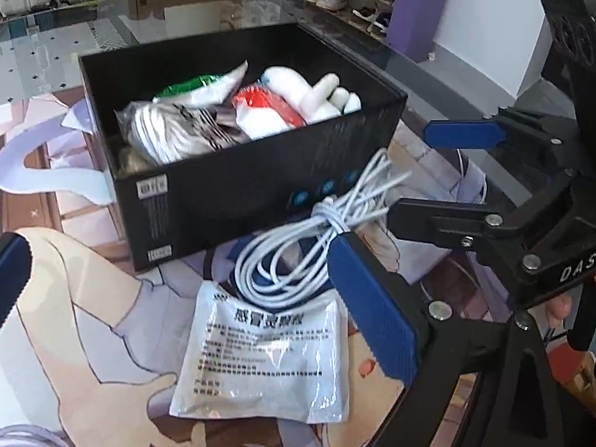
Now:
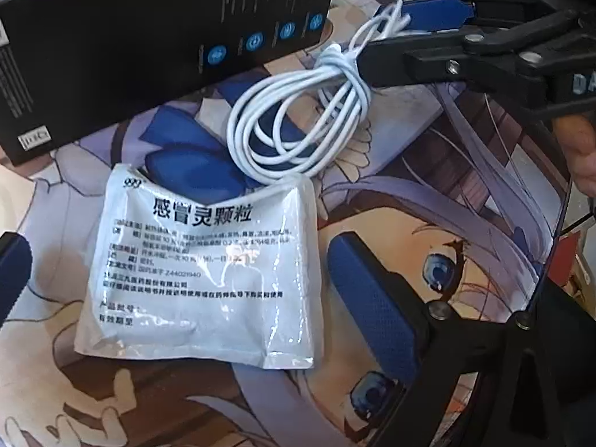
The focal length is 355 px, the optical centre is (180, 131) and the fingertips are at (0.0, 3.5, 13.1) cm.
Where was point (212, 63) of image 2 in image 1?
[296, 203]
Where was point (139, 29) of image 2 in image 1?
[254, 183]
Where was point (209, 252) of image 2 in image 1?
[272, 345]
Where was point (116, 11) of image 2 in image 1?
[243, 173]
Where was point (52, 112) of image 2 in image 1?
[176, 236]
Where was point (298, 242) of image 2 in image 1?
[334, 338]
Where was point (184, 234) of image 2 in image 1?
[256, 333]
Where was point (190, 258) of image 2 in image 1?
[259, 349]
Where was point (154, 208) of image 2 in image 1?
[235, 315]
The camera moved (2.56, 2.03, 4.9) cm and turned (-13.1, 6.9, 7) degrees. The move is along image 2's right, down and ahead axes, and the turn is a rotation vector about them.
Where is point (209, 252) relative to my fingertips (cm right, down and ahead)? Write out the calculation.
Same point in image 1: (272, 345)
Lens distortion: too large to triangulate
Estimated depth ≈ 11.4 cm
Right of the camera = (x − centre x) × depth / focal length = (209 − 180) × 11.4 / 355 = 0.9 cm
Down from the camera = (y − centre y) × depth / focal length = (252 − 131) × 11.4 / 355 = 3.9 cm
From the fingertips = (right, down, depth) − fingertips = (0.9, 3.9, 11.4) − (0.0, 3.5, 13.1) = (0.9, 0.4, -1.7) cm
Is that point where the fingertips would close? yes
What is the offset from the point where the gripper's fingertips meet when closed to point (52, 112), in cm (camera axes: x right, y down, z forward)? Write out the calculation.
Same point in image 1: (176, 236)
Lens distortion: too large to triangulate
Estimated depth ≈ 13.3 cm
Right of the camera ≈ -5.0 cm
Down from the camera ≈ -0.8 cm
From the fingertips = (right, down, depth) − fingertips = (-5.0, -0.8, 13.3) − (0.0, 3.5, 13.1) = (-5.0, -4.3, 0.2) cm
Is that point where the fingertips would close? no
